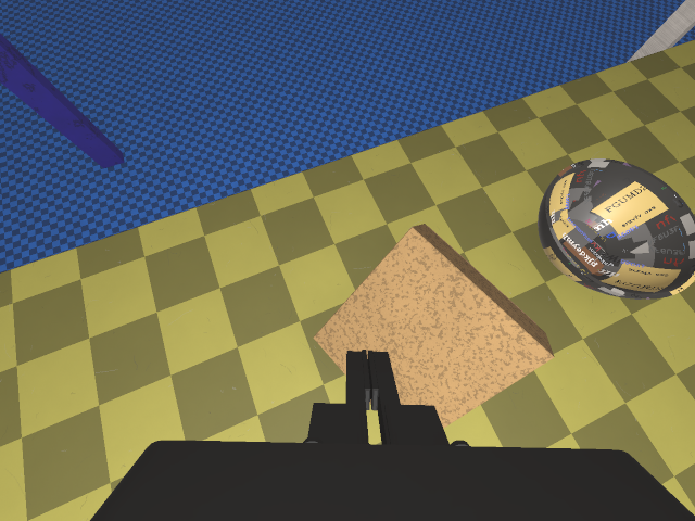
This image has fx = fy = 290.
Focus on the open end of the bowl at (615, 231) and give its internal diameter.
120 millimeters.
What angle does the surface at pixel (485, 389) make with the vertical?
49 degrees.
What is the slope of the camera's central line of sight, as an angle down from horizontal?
71 degrees.
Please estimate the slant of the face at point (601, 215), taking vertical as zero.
42 degrees.
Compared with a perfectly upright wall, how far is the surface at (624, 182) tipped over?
23 degrees.
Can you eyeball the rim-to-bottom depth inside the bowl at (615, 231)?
50 millimeters.
